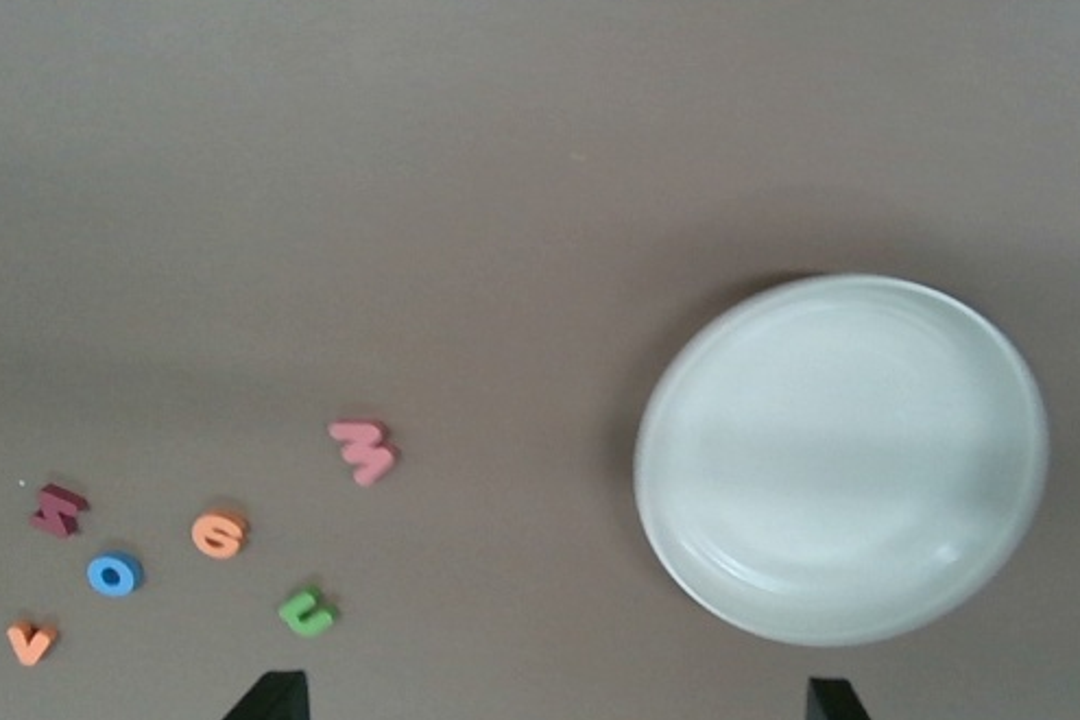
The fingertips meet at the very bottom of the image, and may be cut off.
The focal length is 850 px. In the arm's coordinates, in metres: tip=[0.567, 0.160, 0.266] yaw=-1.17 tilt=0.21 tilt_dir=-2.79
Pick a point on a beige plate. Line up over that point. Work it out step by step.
Beige plate: at (843, 457)
Where the gripper would land: (597, 336)
Error right in the picture ≈ 0.125 m
Error up in the picture ≈ -0.065 m
Picture right, in the arm's axes = (cos(yaw), sin(yaw)) = (cos(-1.17), sin(-1.17)) = (0.390, -0.921)
Picture up, in the arm's axes = (-sin(yaw), cos(yaw)) = (0.921, 0.390)
Move = error right * picture right + error up * picture up = 0.125 * (0.390, -0.921) + (-0.065) * (0.921, 0.390) = (-0.011, -0.140) m
Goal = tip + move = (0.567, 0.160) + (-0.011, -0.140) = (0.556, 0.020) m
Distance to move = sqrt((-0.011)^2 + (-0.140)^2) = 0.140 m
Lined up to begin with (within 0.02 m)? 0.140 >= 0.02, so no
